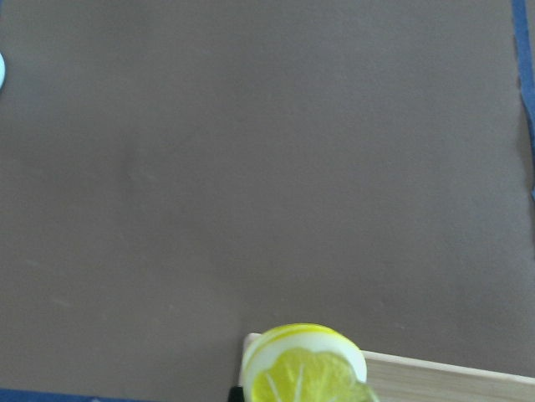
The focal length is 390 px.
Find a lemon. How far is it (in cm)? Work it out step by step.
Pixel: (296, 362)
Opposite edges: (242, 363), (364, 363)
Span in pixels = 364 − 242 = 122 px
True span ≈ 4.3 cm
Depth = focal length × true span ÷ span in pixels = 390 × 4.3 ÷ 122 = 13.7 cm
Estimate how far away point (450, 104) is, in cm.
26.5
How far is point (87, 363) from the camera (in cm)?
24.0
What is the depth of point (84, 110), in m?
0.280
